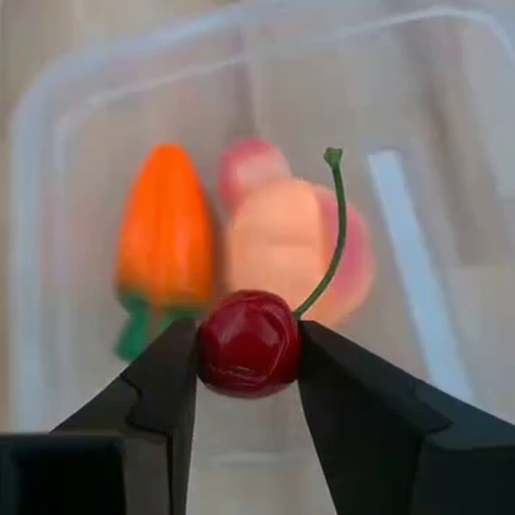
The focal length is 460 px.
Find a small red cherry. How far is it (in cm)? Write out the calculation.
Location: (249, 329)
Opposite edges: (249, 291), (249, 396)
Size in pixels = 396 - 291 = 105 px
Actual size ≈ 2.3 cm
Depth = focal length * actual size / size in pixels = 460 * 2.3 / 105 = 10.1 cm
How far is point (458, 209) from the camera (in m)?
0.182
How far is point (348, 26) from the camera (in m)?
0.214
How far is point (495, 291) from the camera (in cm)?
17.1
